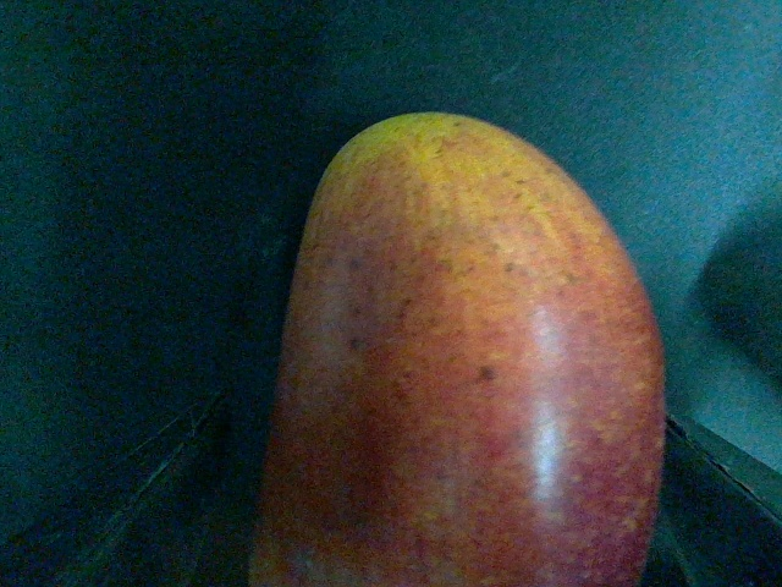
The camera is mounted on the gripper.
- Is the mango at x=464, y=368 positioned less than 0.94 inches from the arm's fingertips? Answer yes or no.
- No.
